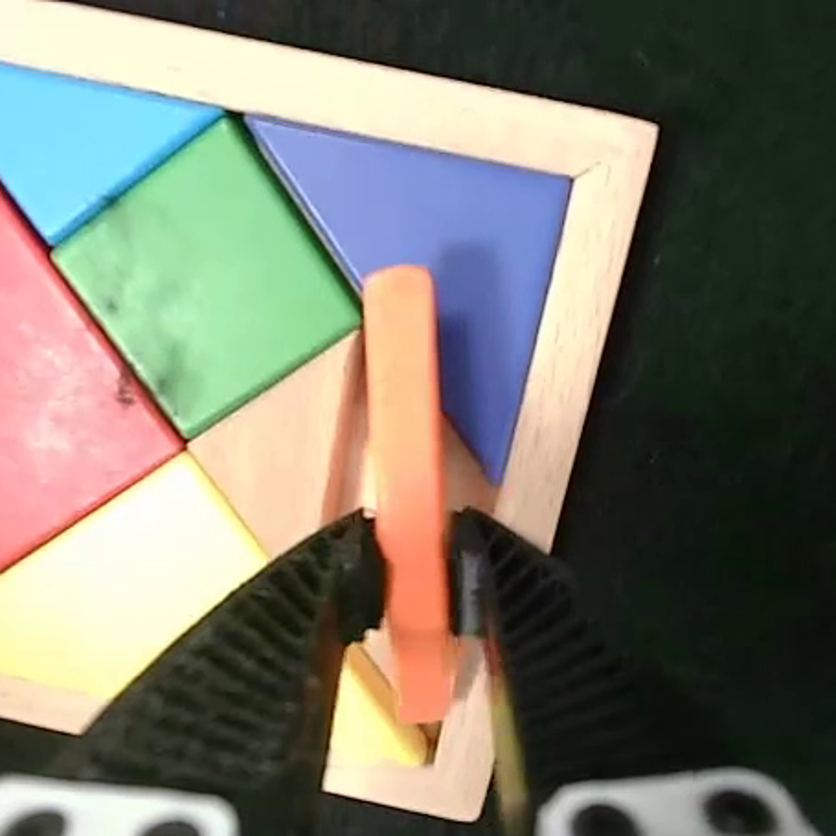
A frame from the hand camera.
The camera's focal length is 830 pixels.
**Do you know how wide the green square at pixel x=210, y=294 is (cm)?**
around 3.7 centimeters

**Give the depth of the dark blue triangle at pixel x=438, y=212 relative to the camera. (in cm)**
around 12.8 centimeters

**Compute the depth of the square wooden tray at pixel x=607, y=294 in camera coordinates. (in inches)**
around 5.1 inches

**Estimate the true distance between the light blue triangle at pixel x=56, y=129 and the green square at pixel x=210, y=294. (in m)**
around 0.034 meters

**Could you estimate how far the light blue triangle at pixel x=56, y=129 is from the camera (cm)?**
around 12.9 centimeters

